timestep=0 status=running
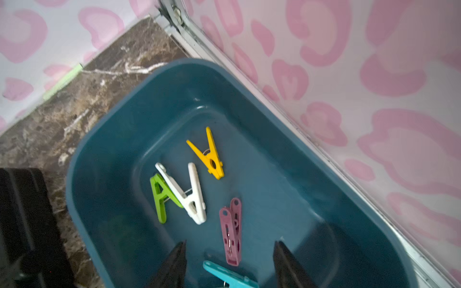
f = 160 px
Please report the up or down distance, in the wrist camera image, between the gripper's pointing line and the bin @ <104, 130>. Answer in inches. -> 1.4 in up.
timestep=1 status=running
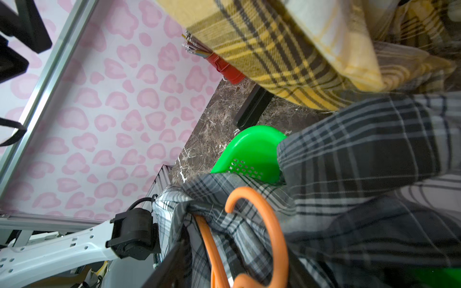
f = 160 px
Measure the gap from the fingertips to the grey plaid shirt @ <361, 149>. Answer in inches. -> 4.2 in.
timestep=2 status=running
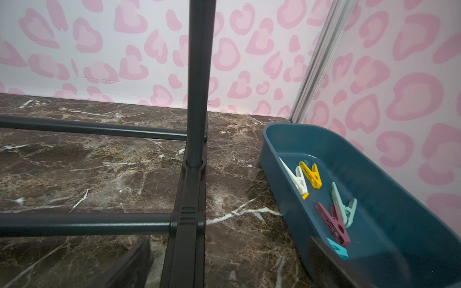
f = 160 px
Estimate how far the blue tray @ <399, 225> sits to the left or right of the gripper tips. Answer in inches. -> 8.8 in right.
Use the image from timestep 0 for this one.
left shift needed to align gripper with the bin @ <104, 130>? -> Yes.
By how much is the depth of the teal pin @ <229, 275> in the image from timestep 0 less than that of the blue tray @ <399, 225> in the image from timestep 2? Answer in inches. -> 2.5 in.
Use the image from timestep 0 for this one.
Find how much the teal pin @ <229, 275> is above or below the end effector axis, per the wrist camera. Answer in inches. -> 3.1 in down.
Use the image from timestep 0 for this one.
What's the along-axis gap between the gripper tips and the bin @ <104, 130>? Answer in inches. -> 2.8 in.
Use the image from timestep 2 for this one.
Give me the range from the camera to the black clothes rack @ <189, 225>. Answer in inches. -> 6.3 in.
